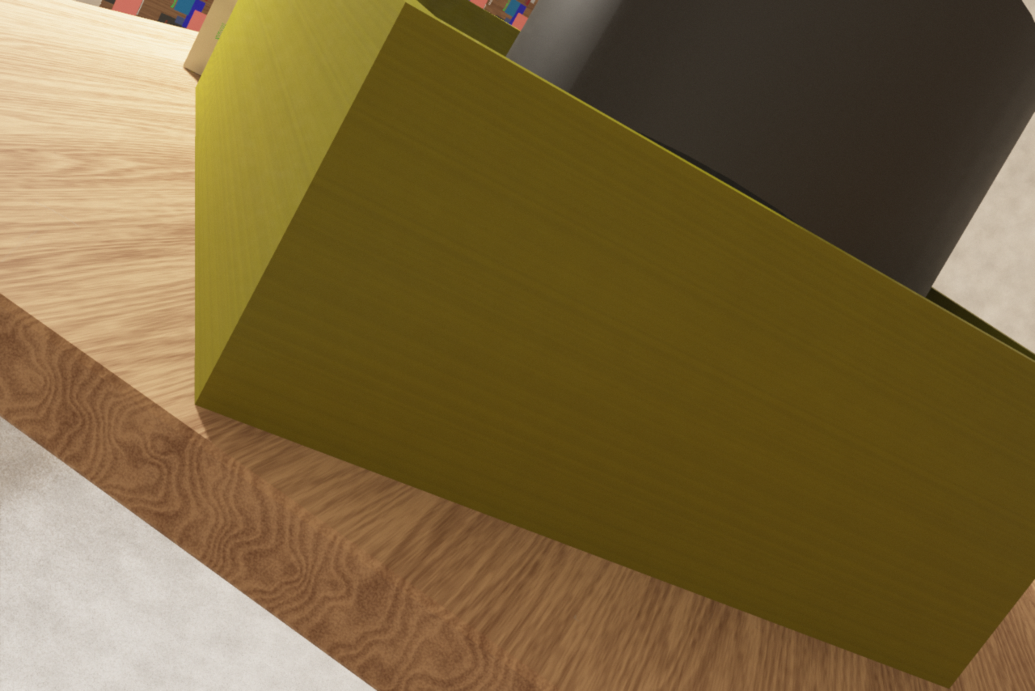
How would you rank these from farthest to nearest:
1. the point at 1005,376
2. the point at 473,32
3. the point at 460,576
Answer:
the point at 473,32 → the point at 1005,376 → the point at 460,576

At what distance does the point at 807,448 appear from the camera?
36.9 centimetres

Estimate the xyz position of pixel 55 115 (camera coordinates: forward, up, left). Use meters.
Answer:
(0.474, 0.095, 0.190)

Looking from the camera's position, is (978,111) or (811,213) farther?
(978,111)

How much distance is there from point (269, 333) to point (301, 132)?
63mm

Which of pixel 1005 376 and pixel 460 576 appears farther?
pixel 1005 376

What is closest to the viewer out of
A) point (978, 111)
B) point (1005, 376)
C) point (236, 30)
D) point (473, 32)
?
point (1005, 376)

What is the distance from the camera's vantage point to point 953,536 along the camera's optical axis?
401 mm

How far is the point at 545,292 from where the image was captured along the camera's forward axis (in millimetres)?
323

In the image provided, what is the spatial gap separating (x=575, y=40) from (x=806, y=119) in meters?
0.087

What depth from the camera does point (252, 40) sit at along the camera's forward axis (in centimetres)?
51.5

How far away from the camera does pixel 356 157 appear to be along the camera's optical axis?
0.294 metres

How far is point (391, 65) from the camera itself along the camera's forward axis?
286 millimetres

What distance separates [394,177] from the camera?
298 millimetres

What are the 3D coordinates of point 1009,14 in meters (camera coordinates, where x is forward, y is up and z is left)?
(0.402, 0.116, -0.172)

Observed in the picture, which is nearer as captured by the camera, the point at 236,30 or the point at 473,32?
the point at 236,30

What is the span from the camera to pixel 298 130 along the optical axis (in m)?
0.336

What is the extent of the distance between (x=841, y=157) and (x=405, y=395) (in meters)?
0.169

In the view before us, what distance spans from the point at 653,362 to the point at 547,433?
0.038 metres

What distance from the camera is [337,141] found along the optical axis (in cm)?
29.1

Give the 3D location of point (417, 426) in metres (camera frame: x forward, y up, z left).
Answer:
(0.330, -0.023, 0.029)

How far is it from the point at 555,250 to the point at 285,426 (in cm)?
9.0

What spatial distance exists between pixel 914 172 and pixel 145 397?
263 mm
